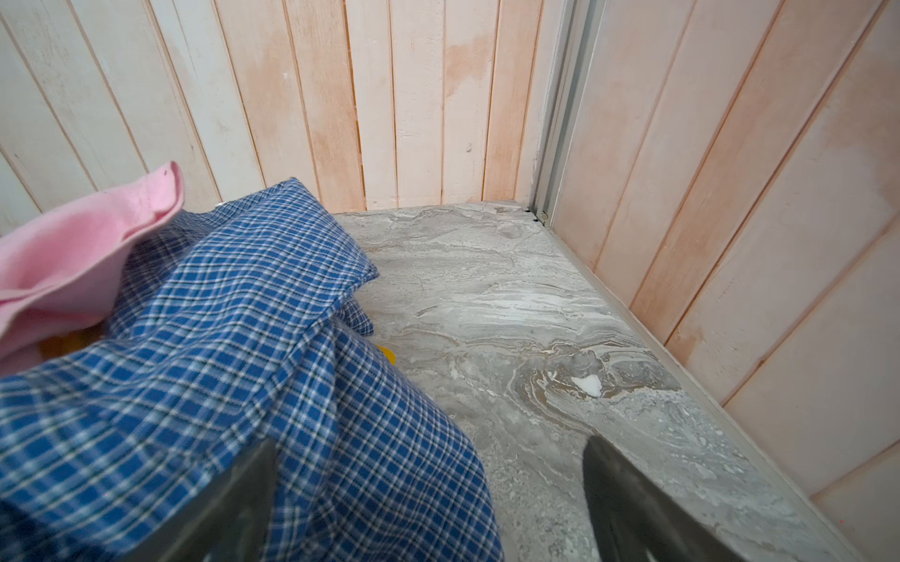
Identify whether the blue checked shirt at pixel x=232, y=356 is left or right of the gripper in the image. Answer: Left for the blue checked shirt at pixel x=232, y=356.
